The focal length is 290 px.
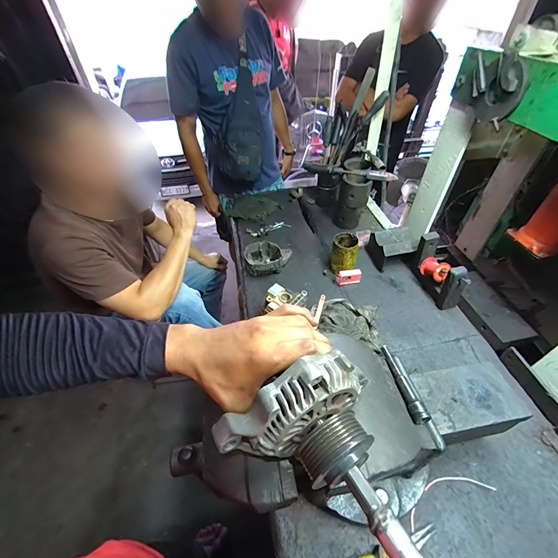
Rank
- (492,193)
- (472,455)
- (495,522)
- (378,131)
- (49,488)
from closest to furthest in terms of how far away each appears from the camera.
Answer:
(495,522)
(472,455)
(378,131)
(492,193)
(49,488)

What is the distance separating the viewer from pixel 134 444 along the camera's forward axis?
1.421 metres

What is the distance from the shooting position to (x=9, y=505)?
3.932ft

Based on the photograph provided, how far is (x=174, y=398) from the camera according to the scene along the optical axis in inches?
58.58

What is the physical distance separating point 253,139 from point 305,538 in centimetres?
114.0

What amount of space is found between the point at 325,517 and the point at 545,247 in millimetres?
852

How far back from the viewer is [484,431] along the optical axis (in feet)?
1.752

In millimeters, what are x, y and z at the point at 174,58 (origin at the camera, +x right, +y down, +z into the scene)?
(-356, -751, 976)

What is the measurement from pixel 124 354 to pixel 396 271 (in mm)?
829

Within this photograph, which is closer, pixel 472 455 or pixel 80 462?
pixel 472 455

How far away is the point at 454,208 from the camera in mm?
2380

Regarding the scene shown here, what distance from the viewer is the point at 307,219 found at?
1153mm

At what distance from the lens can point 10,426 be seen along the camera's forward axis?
1.493 meters

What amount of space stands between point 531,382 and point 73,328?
85.2 cm

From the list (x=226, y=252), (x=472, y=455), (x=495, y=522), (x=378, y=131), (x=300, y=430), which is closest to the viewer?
(x=300, y=430)

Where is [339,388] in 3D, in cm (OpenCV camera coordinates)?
(5.5, 9.9, 25.8)

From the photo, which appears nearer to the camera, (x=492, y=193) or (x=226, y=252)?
(x=492, y=193)

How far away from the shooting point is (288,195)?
1222 mm

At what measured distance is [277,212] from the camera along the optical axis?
1205 mm

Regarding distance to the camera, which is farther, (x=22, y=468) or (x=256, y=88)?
(x=22, y=468)

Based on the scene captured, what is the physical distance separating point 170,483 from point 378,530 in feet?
4.487

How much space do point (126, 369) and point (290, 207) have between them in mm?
1027

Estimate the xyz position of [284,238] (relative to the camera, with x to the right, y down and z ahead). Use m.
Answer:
(0.021, -0.149, 1.064)
